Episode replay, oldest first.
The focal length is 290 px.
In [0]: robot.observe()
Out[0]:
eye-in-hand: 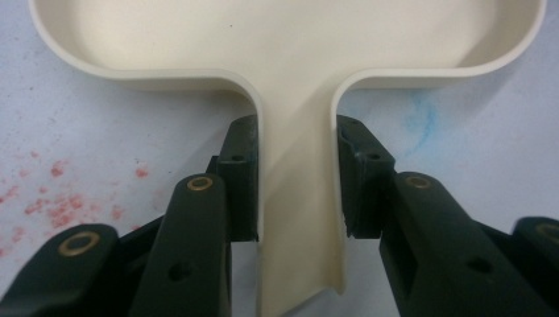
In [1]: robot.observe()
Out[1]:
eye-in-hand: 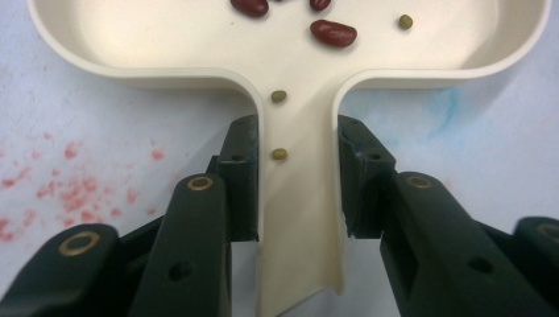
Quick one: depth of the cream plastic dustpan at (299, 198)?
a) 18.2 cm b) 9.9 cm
b
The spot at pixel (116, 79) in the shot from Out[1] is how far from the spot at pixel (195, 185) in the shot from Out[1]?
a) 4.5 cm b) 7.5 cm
a
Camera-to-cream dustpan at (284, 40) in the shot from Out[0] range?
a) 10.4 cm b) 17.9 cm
a
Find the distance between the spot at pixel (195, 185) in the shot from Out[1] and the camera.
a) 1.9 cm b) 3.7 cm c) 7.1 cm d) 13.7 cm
c
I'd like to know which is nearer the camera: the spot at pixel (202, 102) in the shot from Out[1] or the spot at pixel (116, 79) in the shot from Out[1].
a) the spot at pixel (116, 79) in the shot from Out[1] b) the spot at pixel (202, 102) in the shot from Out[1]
a
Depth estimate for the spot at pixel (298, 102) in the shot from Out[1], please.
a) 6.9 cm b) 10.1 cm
b
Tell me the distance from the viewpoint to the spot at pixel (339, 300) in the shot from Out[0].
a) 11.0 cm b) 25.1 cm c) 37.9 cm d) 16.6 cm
a
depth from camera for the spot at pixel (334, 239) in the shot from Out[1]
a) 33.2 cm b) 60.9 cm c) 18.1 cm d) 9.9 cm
d
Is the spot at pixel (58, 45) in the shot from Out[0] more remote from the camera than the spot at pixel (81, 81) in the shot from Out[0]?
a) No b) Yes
a
